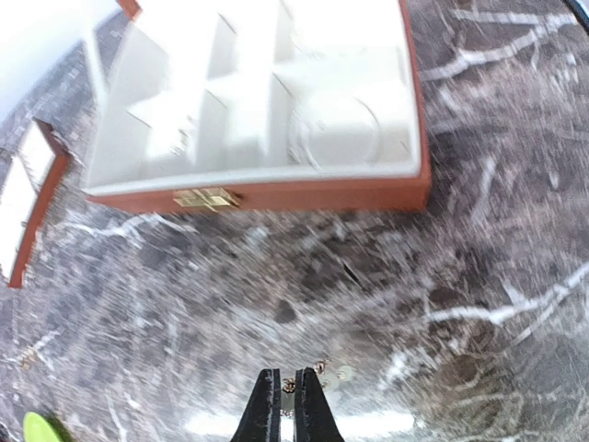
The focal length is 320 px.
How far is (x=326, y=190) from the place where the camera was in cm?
14.7

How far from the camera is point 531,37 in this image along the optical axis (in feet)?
0.524

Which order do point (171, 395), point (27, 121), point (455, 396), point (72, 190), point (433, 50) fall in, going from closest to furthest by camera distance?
point (455, 396) < point (433, 50) < point (171, 395) < point (72, 190) < point (27, 121)

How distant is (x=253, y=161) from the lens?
220mm

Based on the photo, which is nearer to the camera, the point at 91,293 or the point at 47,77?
the point at 91,293

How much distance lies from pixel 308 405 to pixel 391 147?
0.522 feet

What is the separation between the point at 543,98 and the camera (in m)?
0.154

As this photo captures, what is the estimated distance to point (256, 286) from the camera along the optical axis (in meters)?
0.206

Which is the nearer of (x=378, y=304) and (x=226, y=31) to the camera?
(x=378, y=304)

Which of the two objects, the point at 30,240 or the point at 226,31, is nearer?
the point at 226,31

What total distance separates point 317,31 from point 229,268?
19.3cm

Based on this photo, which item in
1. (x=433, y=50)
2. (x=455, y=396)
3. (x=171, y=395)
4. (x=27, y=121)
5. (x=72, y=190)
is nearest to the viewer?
(x=455, y=396)

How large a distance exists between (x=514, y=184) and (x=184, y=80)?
0.909 ft

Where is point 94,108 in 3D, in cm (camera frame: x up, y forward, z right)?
(14.1, 32.5, -23.8)

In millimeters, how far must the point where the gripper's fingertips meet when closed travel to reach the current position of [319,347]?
96

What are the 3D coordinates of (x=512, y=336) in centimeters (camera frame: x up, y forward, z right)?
(-6.7, 14.2, 13.1)

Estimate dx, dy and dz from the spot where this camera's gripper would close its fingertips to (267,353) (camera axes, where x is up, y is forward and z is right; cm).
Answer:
(-3.4, 10.1, -1.3)

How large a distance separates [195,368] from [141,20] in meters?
0.299

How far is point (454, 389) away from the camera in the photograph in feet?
0.489

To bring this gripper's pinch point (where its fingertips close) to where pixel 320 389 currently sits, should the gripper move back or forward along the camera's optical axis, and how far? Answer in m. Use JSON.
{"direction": "back", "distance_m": 0.017}

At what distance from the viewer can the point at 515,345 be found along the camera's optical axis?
140 mm

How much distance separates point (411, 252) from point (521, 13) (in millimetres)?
217

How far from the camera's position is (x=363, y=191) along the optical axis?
0.142 metres

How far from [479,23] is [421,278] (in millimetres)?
197

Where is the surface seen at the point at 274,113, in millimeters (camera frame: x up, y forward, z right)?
(67, 189, -7)

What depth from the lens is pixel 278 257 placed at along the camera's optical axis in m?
0.204

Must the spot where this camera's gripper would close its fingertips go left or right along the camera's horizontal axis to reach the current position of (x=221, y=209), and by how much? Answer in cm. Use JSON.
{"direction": "left", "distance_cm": 4.6}
